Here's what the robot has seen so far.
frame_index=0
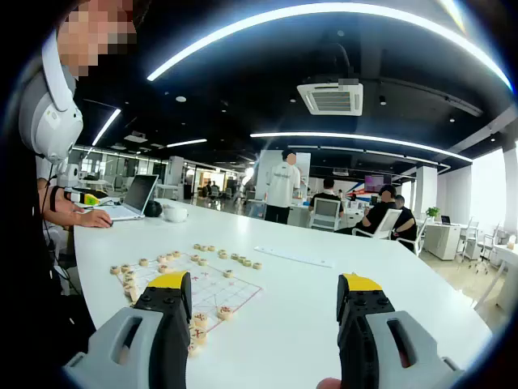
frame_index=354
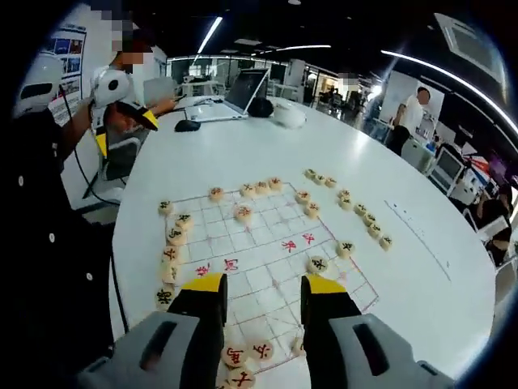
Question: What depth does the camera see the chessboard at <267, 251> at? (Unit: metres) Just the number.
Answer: 0.227

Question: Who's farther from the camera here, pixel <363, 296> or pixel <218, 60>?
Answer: pixel <218, 60>

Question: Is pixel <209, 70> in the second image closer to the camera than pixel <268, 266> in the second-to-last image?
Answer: no

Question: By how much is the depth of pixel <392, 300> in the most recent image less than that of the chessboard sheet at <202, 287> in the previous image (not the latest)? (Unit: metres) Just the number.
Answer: 0.154

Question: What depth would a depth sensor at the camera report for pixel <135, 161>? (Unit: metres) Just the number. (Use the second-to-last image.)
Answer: 5.071

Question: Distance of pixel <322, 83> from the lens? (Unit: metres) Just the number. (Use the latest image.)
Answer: 4.817

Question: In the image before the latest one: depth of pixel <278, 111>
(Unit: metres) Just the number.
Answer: 3.193

